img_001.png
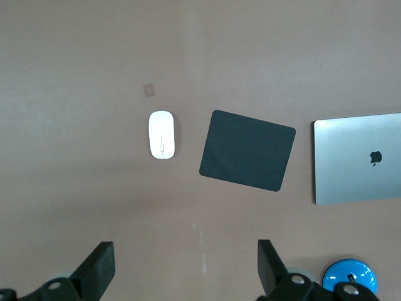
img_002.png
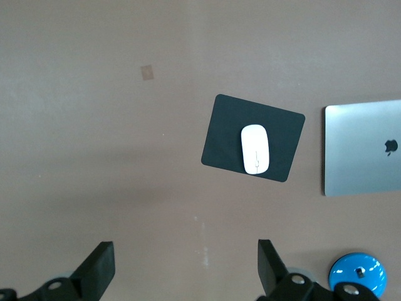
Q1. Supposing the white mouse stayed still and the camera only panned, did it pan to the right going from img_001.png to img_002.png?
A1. no

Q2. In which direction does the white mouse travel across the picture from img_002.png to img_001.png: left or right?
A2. left

